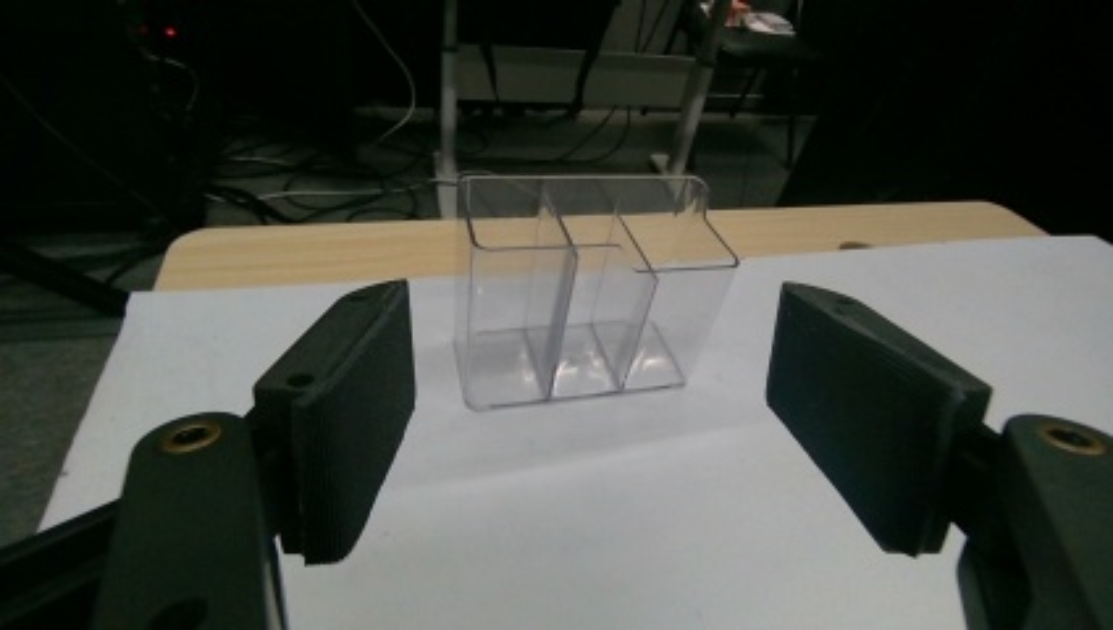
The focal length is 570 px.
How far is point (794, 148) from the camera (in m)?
2.112
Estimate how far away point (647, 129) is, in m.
2.074
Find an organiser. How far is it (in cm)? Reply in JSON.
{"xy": [599, 263], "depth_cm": 24.4}
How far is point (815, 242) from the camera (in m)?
0.497
